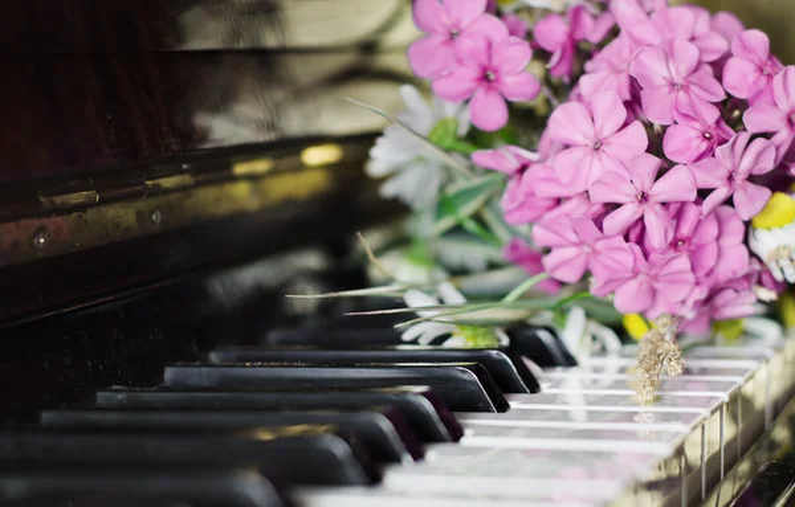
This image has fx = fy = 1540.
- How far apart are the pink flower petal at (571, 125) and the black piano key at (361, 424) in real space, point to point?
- about 10.4 centimetres
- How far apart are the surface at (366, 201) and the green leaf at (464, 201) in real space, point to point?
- about 5.0 centimetres
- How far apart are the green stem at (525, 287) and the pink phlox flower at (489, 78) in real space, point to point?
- about 5.9 centimetres
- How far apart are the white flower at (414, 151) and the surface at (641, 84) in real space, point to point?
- about 9.1 centimetres
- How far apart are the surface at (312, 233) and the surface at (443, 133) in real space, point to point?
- about 5.2 centimetres
